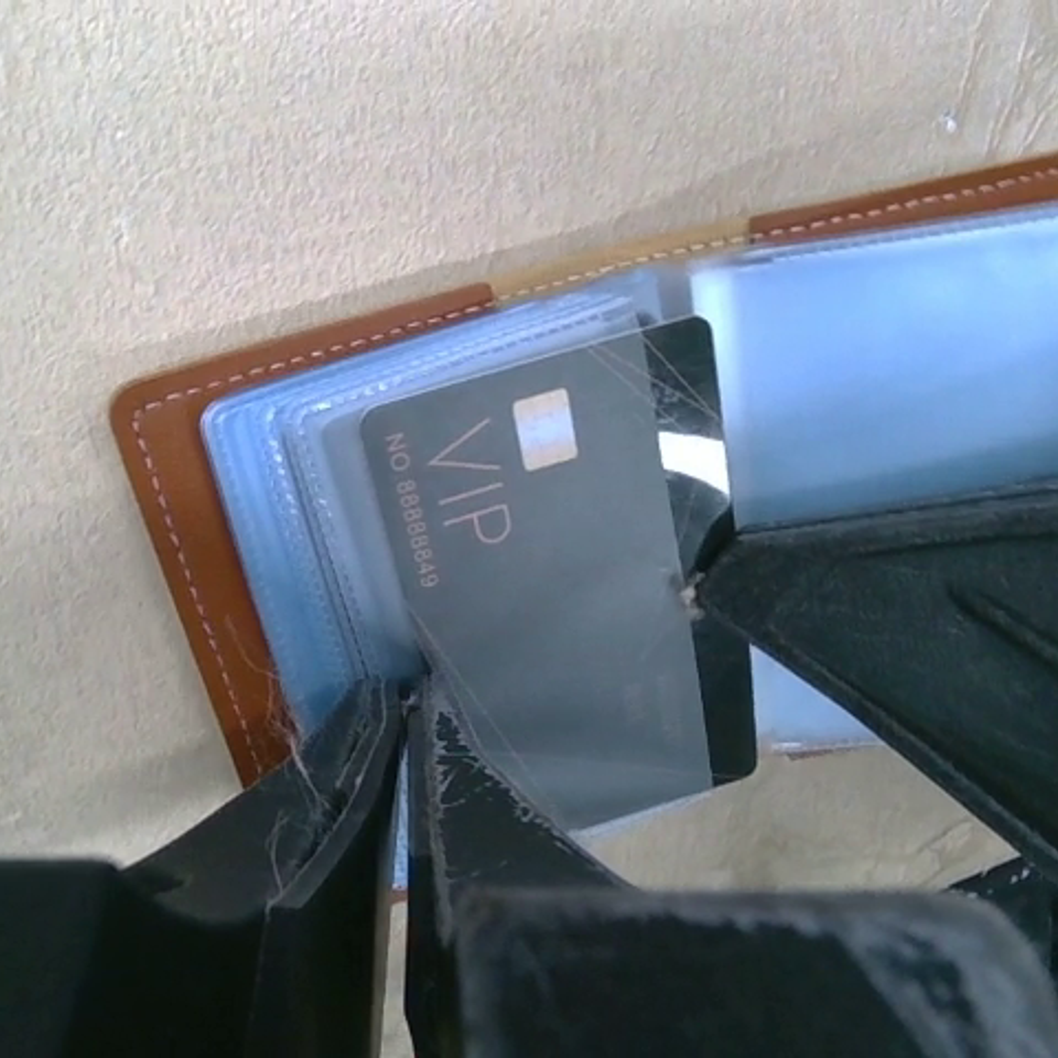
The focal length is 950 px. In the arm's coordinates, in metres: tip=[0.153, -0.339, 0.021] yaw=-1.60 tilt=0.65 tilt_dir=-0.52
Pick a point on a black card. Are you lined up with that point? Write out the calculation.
Black card: at (516, 457)
Going straight down, the gripper lands at: (378, 666)
Error right in the image: about 0.018 m
Error up in the image: about 0.038 m
Image right, in the arm's axes = (cos(yaw), sin(yaw)) = (cos(-1.60), sin(-1.60)) = (-0.029, -1.000)
Image up, in the arm's axes = (-sin(yaw), cos(yaw)) = (1.000, -0.029)
Move = error right * image right + error up * image up = 0.018 * (-0.029, -1.000) + 0.038 * (1.000, -0.029) = (0.037, -0.019) m
Goal = tip + move = (0.153, -0.339) + (0.037, -0.019) = (0.190, -0.358) m
Length of the move = sqrt(0.037^2 + (-0.019)^2) = 0.042 m
Lined up (within 0.02 m)? 0.042 >= 0.02, so no
